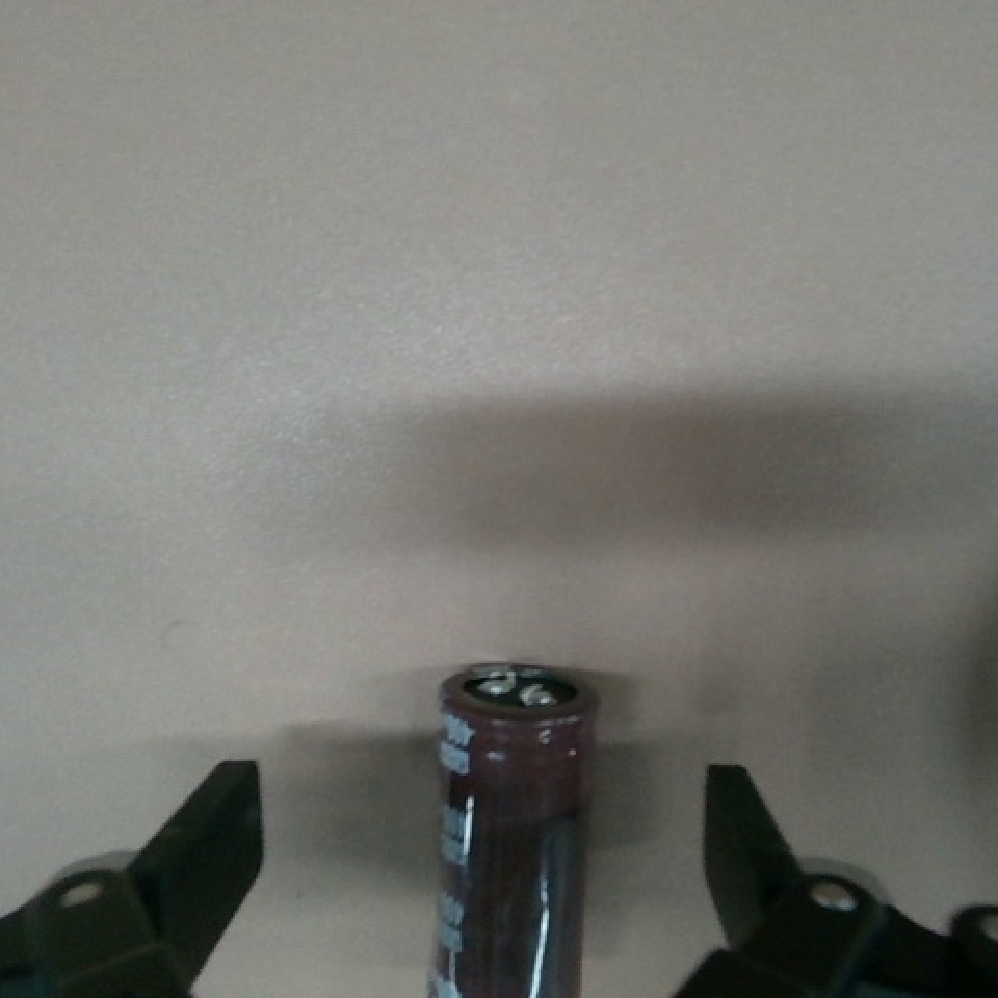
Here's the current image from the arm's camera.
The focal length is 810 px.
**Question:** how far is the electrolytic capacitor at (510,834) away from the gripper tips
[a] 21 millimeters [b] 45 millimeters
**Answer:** a

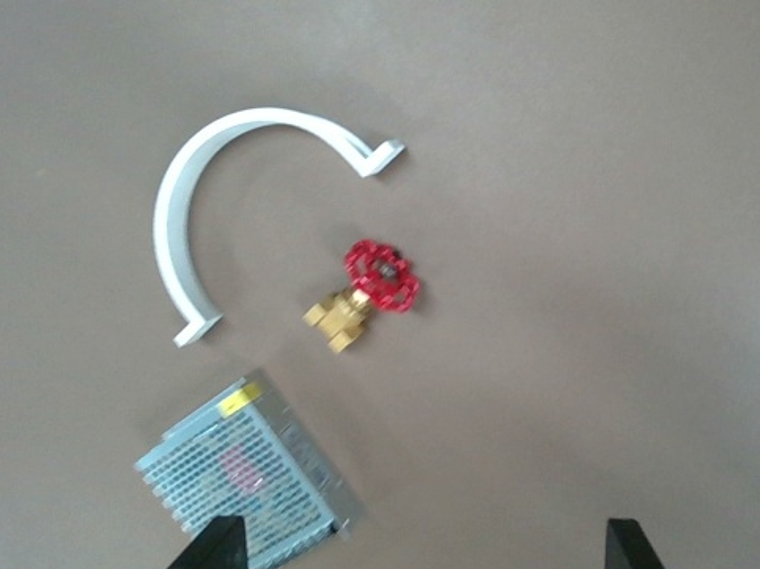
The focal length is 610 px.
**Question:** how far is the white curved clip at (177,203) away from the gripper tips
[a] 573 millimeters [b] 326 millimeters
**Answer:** b

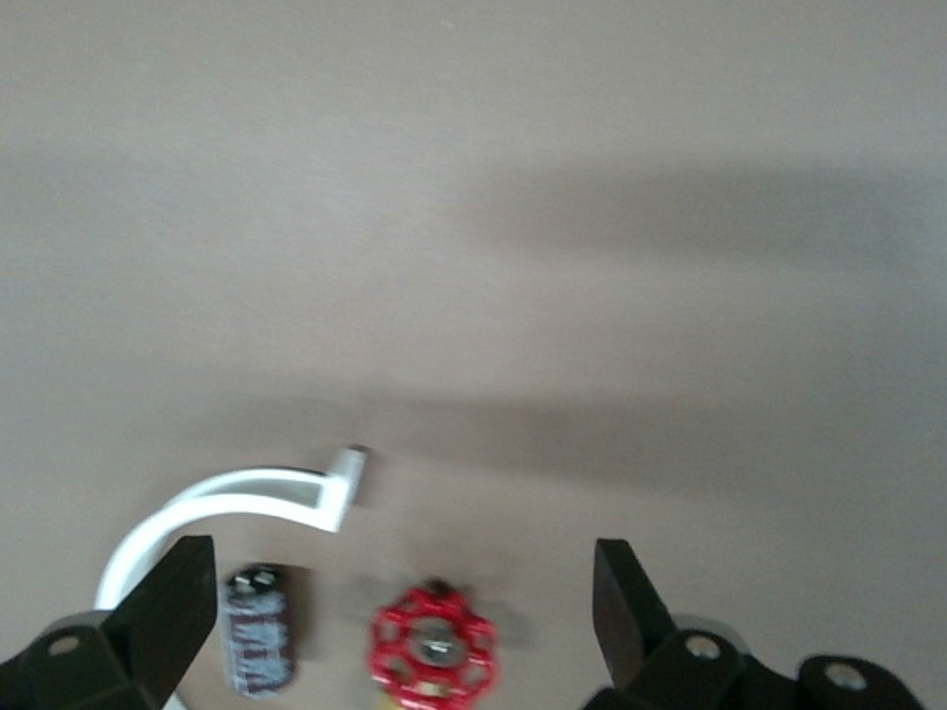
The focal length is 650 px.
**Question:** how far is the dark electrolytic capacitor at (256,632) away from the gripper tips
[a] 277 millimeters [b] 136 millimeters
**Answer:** b

